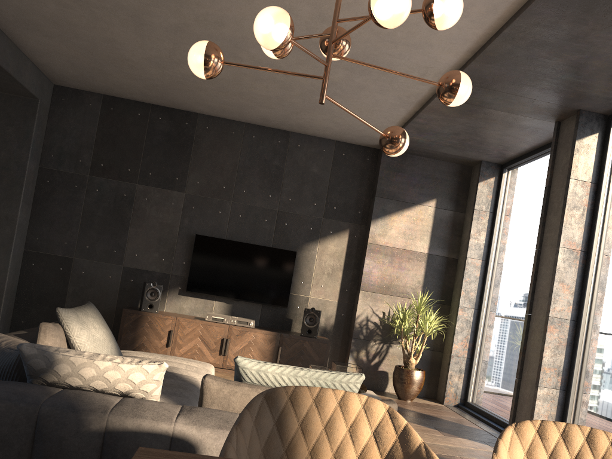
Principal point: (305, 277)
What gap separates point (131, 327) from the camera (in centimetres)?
596

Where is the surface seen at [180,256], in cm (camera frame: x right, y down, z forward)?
(-155, -26, 654)

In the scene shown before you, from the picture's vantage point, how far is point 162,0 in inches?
156

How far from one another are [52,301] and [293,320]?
2.93 m

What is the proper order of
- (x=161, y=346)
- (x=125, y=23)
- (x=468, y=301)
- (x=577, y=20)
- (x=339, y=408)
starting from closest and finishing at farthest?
1. (x=339, y=408)
2. (x=577, y=20)
3. (x=125, y=23)
4. (x=161, y=346)
5. (x=468, y=301)

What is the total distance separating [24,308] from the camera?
6.33 meters

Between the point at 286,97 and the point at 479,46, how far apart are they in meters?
2.25

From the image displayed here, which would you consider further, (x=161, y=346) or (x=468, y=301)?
(x=468, y=301)

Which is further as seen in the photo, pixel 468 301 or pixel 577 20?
pixel 468 301

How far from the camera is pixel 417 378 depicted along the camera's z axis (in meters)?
6.11

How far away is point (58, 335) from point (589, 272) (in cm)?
409

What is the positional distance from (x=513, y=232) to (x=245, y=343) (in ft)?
10.8

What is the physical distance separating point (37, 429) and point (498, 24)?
3.59m

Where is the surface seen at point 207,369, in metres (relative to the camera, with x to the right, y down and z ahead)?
(-0.78, 0.72, 4.19)

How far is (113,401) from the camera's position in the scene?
1.82 metres

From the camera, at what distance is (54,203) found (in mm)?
6381

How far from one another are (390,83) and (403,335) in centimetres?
292

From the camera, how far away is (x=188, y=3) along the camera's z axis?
12.9 feet

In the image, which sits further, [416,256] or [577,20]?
[416,256]

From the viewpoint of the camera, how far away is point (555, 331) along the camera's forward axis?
4494mm

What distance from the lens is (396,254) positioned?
6650 millimetres

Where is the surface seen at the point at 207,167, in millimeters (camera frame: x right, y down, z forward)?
(-1227, -1384, 6589)

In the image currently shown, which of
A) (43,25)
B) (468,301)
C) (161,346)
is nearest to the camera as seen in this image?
(43,25)
